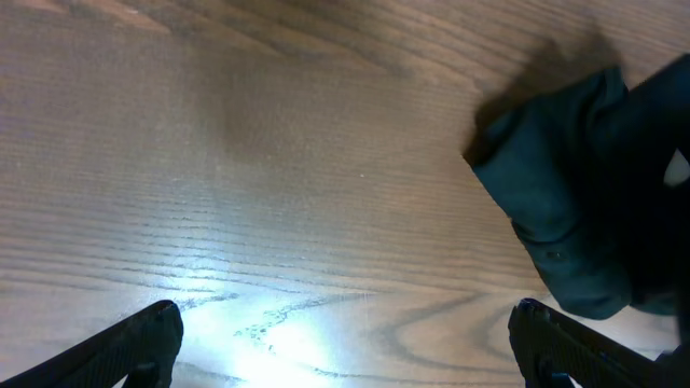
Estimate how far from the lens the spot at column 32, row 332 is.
The depth of the spot at column 32, row 332 is 23.0 cm.

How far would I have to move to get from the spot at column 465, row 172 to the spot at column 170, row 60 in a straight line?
The distance of the spot at column 465, row 172 from the spot at column 170, row 60 is about 24.7 cm.

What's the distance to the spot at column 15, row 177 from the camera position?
From the lens, the spot at column 15, row 177 is about 21.9 cm away.

